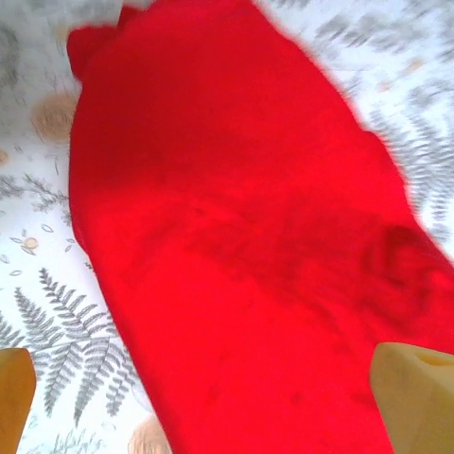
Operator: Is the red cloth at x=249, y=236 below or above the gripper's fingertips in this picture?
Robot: In the picture, the red cloth at x=249, y=236 is above the gripper's fingertips.
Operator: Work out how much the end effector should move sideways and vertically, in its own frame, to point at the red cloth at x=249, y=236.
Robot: Move the gripper 3.5 centimeters right and 4.7 centimeters down.
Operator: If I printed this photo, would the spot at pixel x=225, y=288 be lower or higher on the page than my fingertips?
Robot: The spot at pixel x=225, y=288 is higher in the photo.
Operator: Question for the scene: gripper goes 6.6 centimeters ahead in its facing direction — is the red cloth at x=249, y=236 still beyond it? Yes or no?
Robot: yes
